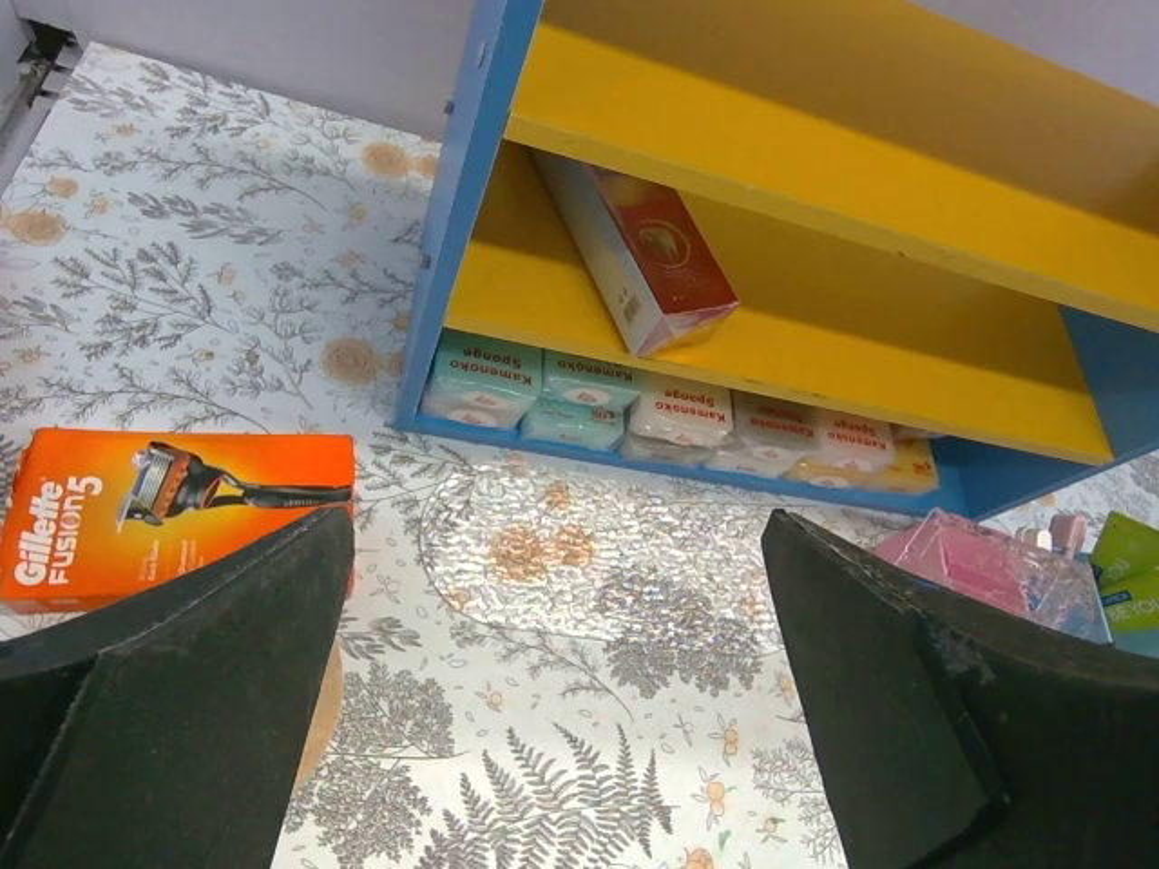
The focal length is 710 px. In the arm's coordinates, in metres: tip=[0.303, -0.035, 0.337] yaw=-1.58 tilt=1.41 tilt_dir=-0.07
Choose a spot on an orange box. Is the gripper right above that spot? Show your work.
Orange box: pixel (118, 511)
Spot straight below the gripper: (375, 729)
Error right in the image ≈ -0.159 m
Error up in the image ≈ 0.103 m
Image right, in the arm's axes = (cos(yaw), sin(yaw)) = (cos(-1.58), sin(-1.58)) = (-0.009, -1.000)
Image up, in the arm's axes = (-sin(yaw), cos(yaw)) = (1.000, -0.009)
Move = error right · image right + error up · image up = -0.159 · (-0.009, -1.000) + 0.103 · (1.000, -0.009) = (0.104, 0.158) m
Goal = tip + move = (0.303, -0.035) + (0.104, 0.158) = (0.407, 0.123) m
Length of the move = √(0.104² + 0.158²) = 0.189 m
Lined up (within 0.02 m)? 0.189 ≥ 0.02, so no
